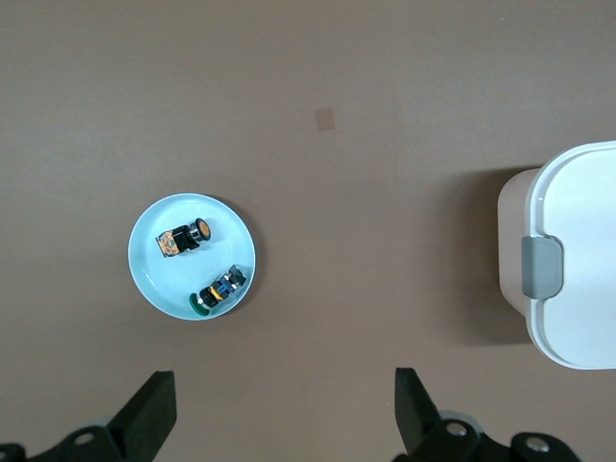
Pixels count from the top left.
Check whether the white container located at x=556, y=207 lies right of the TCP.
Yes.

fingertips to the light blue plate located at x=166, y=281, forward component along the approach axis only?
About 387 millimeters.

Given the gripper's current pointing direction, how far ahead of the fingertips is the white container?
About 210 millimeters.

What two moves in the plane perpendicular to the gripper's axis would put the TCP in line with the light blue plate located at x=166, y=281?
Left 206 millimeters, down 41 millimeters.

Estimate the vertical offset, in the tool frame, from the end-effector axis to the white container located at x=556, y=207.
Up 72 millimeters.

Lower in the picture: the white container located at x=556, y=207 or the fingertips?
The fingertips.

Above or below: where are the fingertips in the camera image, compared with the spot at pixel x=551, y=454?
Above.

